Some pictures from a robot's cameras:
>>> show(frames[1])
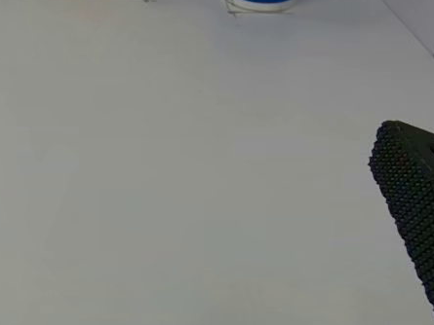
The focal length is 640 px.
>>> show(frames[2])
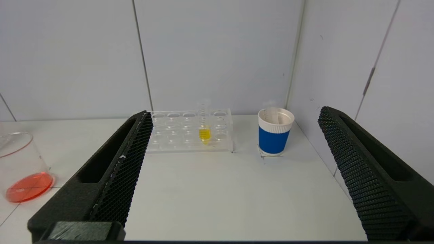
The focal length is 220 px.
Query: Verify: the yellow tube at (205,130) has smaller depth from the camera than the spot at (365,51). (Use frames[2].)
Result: No
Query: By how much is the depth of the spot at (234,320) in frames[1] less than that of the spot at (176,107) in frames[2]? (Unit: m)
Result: 0.380 metres
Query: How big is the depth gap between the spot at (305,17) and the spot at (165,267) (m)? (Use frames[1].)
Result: 0.237 metres
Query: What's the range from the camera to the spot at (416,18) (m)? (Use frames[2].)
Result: 0.262 metres
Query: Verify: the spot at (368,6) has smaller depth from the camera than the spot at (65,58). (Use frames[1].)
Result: No
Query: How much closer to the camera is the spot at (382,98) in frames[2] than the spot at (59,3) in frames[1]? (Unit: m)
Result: 0.183 metres
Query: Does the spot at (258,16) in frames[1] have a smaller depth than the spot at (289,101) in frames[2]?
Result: Yes
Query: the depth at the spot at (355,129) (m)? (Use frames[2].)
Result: 0.102 metres
